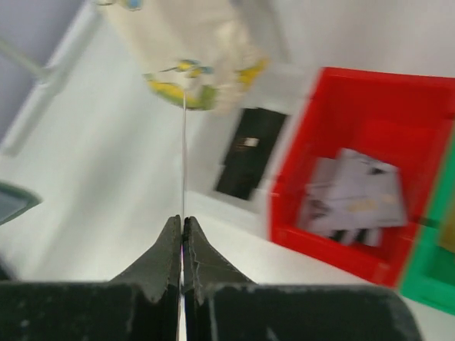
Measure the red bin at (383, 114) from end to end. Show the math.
Real size ≈ 18.1 cm
Opposite edges: (326, 262), (394, 74)
Apparent size = sqrt((394 - 326)^2 + (262 - 74)^2) = 200 px
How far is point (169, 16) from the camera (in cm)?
23.6
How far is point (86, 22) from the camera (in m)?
0.693
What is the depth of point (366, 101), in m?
0.333
